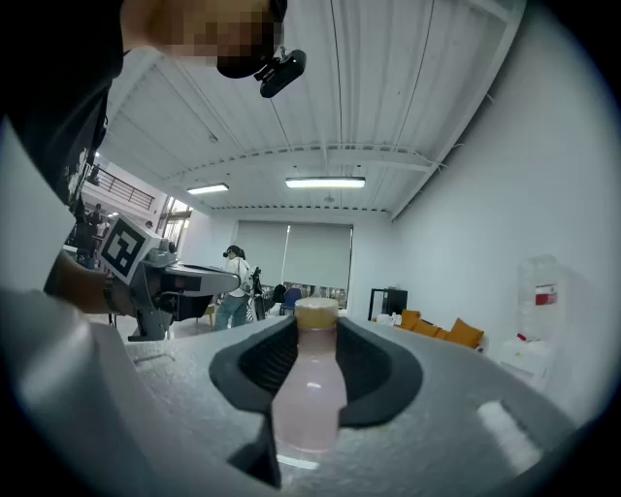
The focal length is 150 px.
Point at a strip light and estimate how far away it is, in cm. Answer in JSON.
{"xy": [322, 182], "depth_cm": 211.4}
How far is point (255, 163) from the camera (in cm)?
209.1
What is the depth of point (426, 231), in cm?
209.8
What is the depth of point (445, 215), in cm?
159.0
